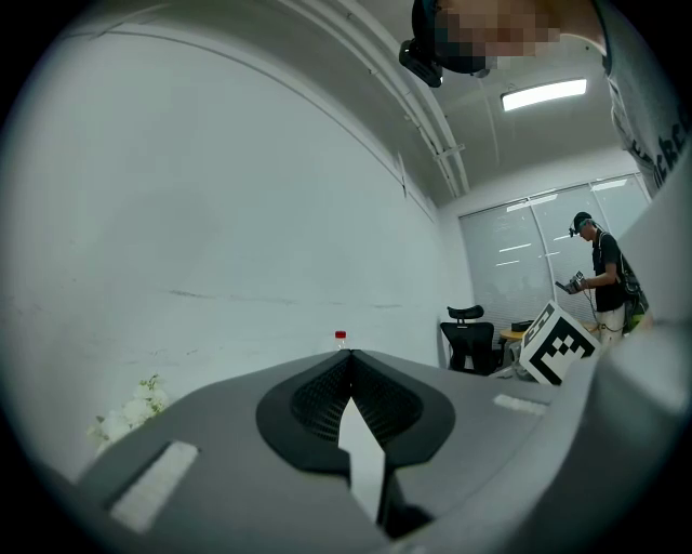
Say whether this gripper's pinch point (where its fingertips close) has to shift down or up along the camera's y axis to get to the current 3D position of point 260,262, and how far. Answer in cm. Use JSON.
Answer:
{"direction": "up", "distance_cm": 9.0}

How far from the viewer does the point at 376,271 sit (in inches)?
31.38

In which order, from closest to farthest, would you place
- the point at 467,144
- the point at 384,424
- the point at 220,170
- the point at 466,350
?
the point at 384,424, the point at 220,170, the point at 466,350, the point at 467,144

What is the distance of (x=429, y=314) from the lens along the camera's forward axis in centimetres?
126.5

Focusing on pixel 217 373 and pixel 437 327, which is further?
pixel 437 327

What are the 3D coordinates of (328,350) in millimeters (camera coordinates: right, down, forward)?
(-66, 253, 524)

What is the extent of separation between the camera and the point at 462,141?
6.509 ft

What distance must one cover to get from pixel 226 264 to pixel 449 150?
7.222 feet

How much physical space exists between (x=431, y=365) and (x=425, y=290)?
2.126 ft

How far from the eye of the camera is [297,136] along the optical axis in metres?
0.559

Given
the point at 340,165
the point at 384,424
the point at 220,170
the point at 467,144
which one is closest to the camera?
the point at 384,424

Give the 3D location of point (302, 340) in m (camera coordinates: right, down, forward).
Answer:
(-0.137, 0.196, 0.465)

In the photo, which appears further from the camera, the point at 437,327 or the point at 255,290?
the point at 437,327

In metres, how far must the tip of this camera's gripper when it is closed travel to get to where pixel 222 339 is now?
0.382

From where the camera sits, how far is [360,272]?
70.6 cm

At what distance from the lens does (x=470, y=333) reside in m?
1.194

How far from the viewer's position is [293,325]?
45.7cm

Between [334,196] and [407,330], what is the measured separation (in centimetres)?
84.6

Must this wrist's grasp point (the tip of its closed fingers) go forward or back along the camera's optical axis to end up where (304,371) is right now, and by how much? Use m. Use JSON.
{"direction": "back", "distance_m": 0.030}

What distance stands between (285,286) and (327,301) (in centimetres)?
15.8

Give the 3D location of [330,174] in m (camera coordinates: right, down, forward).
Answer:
(-0.078, -0.456, 0.667)

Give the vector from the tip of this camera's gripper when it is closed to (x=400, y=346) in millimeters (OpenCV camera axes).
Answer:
(293, 351, 749)

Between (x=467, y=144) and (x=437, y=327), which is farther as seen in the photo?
(x=467, y=144)

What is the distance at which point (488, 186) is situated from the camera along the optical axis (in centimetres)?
181.9

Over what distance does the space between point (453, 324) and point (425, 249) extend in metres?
0.745

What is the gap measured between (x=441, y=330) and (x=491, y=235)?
1.539 m

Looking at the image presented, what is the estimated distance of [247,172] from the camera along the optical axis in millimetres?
406
